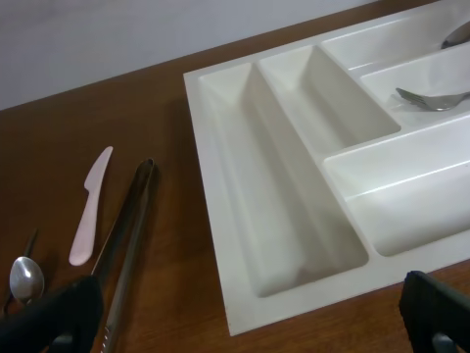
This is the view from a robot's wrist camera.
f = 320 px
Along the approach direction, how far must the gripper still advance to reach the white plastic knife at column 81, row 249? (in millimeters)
roughly 162 mm

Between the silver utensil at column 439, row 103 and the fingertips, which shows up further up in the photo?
the silver utensil at column 439, row 103

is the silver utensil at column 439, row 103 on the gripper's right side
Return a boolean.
true

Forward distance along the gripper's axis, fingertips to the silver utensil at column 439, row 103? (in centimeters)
roughly 27.9 cm

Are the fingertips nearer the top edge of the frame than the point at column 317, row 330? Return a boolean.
true

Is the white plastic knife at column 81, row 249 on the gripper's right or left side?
left

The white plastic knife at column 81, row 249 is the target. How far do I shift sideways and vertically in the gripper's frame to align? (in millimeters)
left 159 mm, down 116 mm

